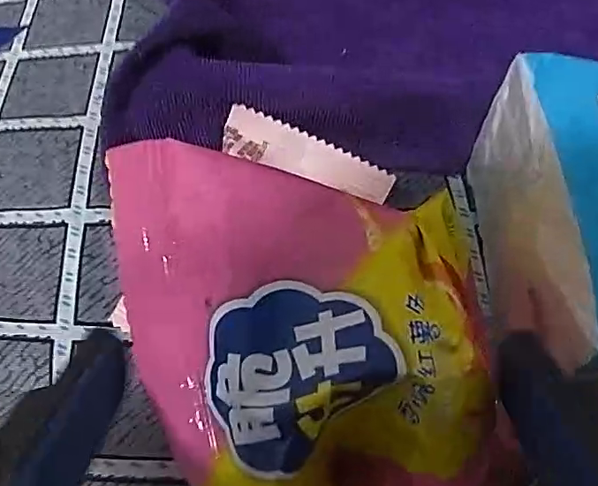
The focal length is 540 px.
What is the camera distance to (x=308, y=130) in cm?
16.1

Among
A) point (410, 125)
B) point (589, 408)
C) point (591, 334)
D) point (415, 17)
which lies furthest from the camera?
point (415, 17)

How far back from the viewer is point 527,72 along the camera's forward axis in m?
0.134

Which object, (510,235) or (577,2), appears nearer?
(510,235)

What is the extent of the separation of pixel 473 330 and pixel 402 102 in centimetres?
8.0

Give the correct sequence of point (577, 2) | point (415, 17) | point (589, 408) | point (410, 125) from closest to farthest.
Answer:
point (589, 408), point (410, 125), point (415, 17), point (577, 2)

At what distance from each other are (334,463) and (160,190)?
65 millimetres

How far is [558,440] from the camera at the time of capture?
0.077 m

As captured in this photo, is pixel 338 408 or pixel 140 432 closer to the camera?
pixel 338 408

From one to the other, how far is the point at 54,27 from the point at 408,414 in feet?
0.670

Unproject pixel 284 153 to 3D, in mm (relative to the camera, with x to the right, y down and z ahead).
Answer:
(-4, -26, 155)

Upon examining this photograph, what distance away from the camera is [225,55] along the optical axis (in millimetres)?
155

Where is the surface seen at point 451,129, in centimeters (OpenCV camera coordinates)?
(4.9, -3.6, 16.6)

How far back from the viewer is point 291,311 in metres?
0.097

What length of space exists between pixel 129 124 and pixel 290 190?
72 millimetres

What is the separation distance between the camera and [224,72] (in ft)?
0.490

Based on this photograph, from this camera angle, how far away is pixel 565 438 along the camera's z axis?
7.5cm

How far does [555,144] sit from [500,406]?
64 mm

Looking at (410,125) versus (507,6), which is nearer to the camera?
(410,125)

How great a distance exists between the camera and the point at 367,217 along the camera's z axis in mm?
106

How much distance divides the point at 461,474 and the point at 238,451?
0.045 meters

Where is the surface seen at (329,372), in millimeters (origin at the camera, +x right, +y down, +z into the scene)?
(5, 22, 91)

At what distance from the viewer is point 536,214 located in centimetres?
13.1
